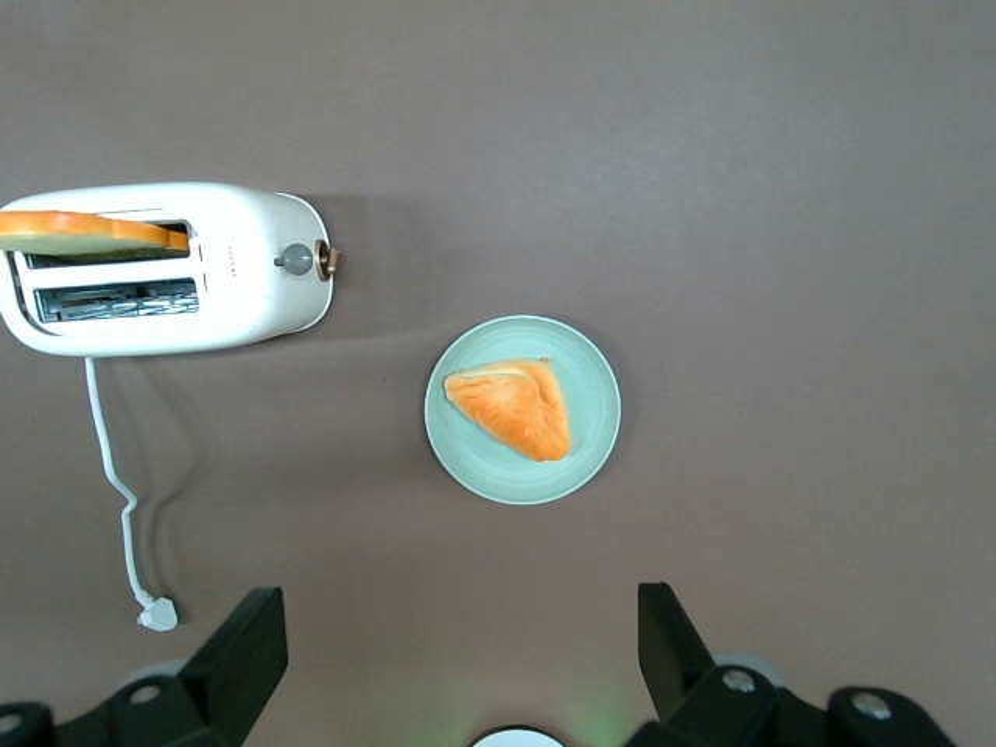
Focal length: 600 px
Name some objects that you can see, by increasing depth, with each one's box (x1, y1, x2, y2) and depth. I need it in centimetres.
1. bread slice: [0, 210, 188, 261], 39.0 cm
2. white toaster: [0, 182, 338, 356], 45.4 cm
3. bread slice: [444, 358, 571, 461], 58.5 cm
4. light green plate: [425, 316, 621, 504], 63.4 cm

